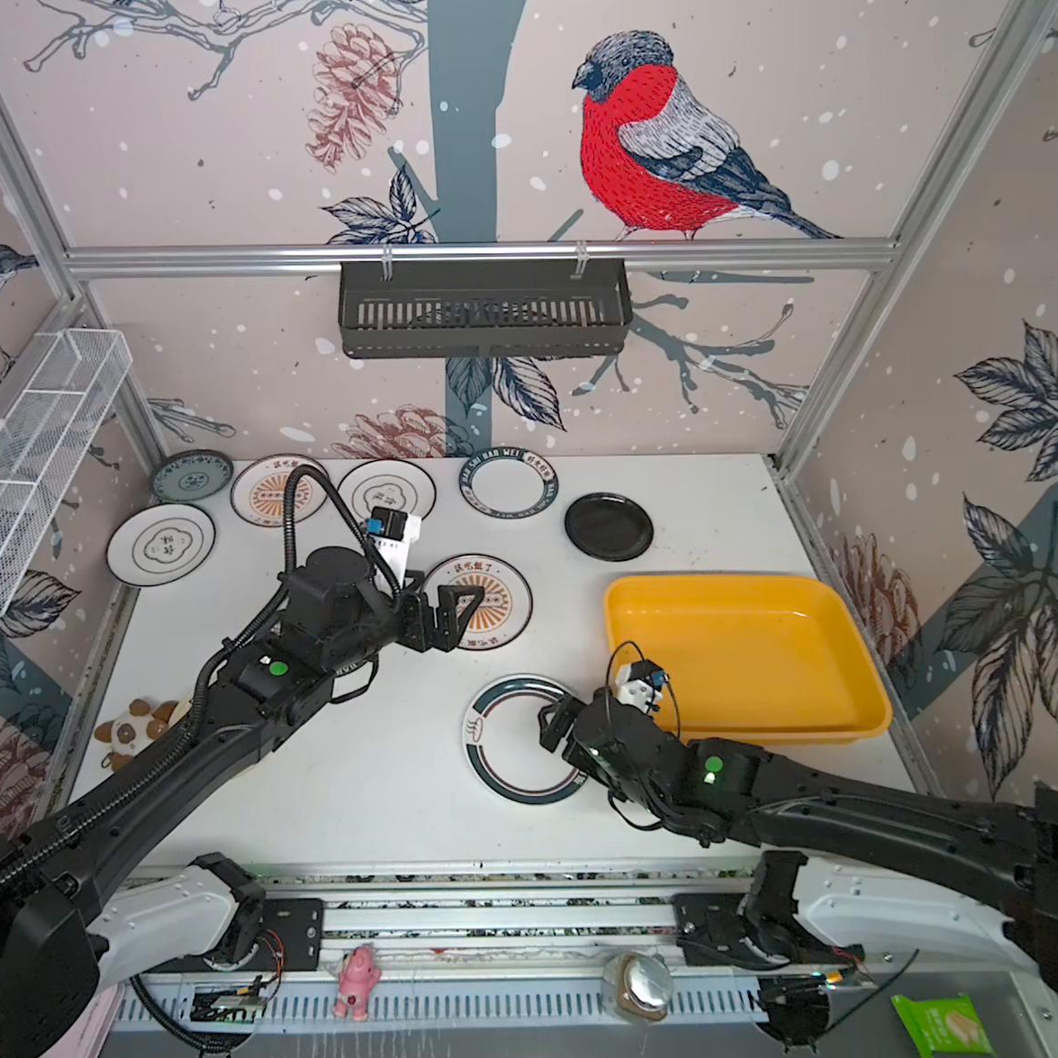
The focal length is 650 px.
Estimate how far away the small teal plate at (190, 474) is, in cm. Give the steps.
Actual size ≈ 14.6 cm
Edges: (151, 489), (229, 459)
Size in the image = √((229 - 151)² + (489 - 459)²) = 84 px
Depth = focal length · actual size / size in the image = 650 · 14.6 / 84 = 113.0 cm
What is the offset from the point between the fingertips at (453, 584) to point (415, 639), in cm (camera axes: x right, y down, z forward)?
-4.1, 4.8, -8.7
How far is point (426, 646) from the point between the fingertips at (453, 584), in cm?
11.3
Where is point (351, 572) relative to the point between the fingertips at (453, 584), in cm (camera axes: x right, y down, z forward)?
-9.5, -2.8, -17.2
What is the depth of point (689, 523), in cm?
114.3
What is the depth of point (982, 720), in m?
0.812
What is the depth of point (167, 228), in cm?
92.4
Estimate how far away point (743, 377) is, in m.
1.136
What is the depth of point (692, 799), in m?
0.579
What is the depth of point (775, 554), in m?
1.097
